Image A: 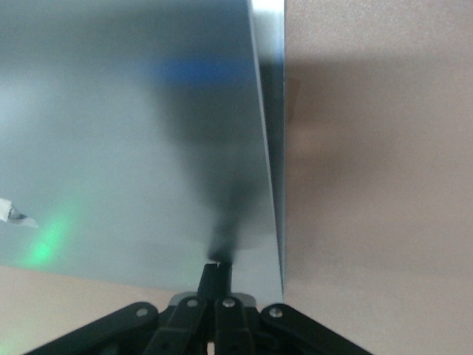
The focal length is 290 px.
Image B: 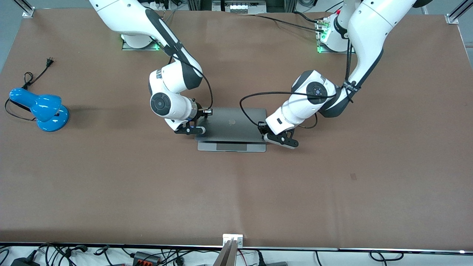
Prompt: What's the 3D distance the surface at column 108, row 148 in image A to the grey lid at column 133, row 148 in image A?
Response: 0.4in

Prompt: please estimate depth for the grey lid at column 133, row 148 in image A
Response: 4.7in

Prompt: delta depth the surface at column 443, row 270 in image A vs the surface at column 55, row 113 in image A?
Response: 2.4in

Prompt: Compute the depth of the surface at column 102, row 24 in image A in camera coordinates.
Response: 3.3in

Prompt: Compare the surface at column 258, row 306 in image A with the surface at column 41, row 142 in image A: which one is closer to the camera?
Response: the surface at column 41, row 142 in image A

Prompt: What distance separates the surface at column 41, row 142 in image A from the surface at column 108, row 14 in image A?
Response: 2.9in

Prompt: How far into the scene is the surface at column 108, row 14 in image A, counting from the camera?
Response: 3.2in

